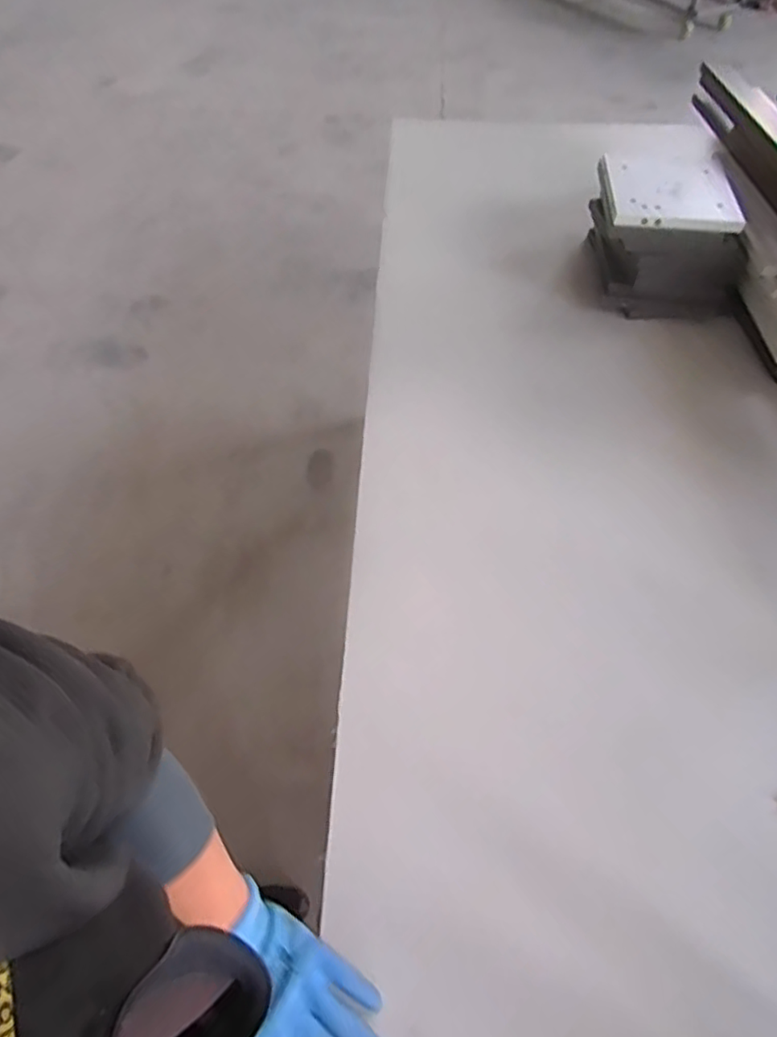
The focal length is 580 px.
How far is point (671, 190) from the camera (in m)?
1.028
